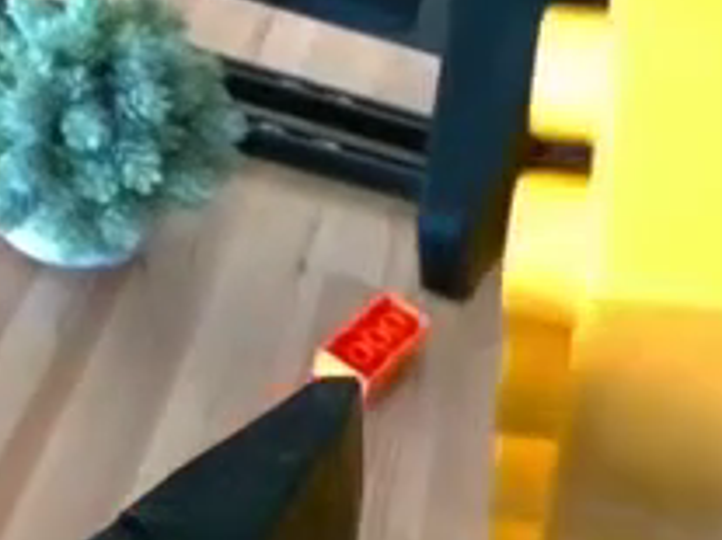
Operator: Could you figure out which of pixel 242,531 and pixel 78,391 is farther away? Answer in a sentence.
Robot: My answer is pixel 78,391.
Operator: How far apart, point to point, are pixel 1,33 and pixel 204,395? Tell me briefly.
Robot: Close to 20.5 centimeters.
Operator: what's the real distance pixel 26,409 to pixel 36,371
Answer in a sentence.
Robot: That's roughly 2.4 centimeters.
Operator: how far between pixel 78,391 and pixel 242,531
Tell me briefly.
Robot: Roughly 51.8 centimeters in a straight line.
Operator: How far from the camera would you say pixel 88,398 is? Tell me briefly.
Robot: Looks like 57.2 centimeters.
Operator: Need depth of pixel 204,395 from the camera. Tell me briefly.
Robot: Depth: 59.0 centimeters.
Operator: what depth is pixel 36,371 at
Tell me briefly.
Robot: 57.8 centimeters.
